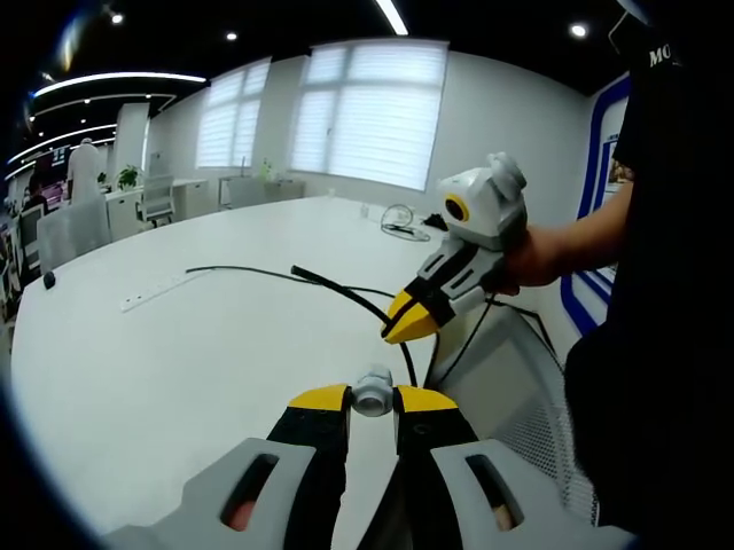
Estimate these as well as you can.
[request] What distance separates the spot at pixel (243, 214) from the camera? (Unit: metres) Round it.
[reply] 1.1 metres
[request] How far from the camera would you say the spot at pixel (351, 196) is? (Unit: metres) Round it.
[reply] 2.6 metres
[request] If I'm looking through this camera, how far away is the spot at pixel (419, 201)? (Unit: metres) Round it.
[reply] 2.4 metres
